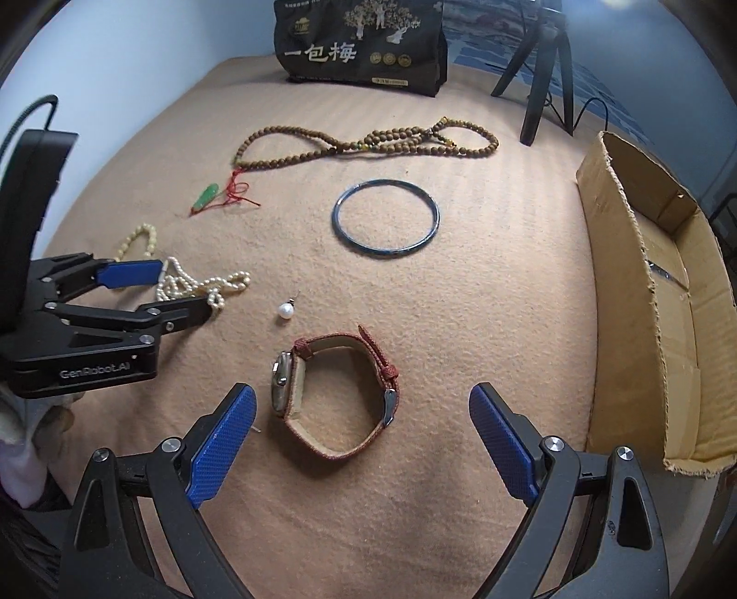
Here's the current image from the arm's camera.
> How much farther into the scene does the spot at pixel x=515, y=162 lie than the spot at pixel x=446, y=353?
It's 7 centimeters farther away.
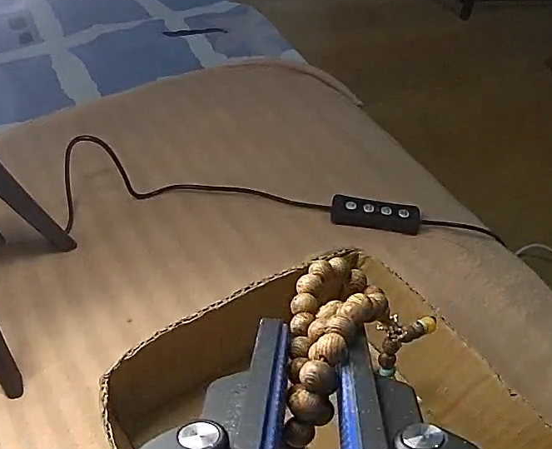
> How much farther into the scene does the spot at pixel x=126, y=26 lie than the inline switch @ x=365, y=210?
It's 20 centimeters farther away.
